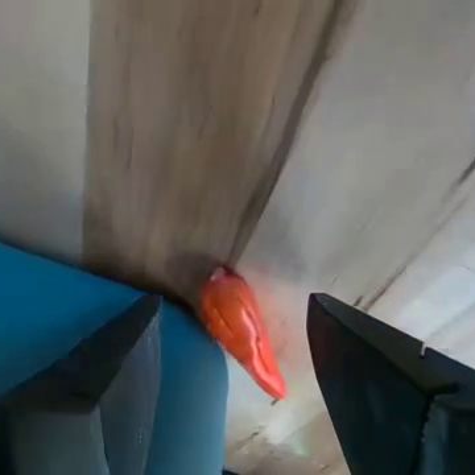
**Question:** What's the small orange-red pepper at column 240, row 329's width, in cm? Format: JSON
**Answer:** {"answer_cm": 1.4}

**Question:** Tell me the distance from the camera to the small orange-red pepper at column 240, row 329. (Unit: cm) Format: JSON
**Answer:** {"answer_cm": 11.8}

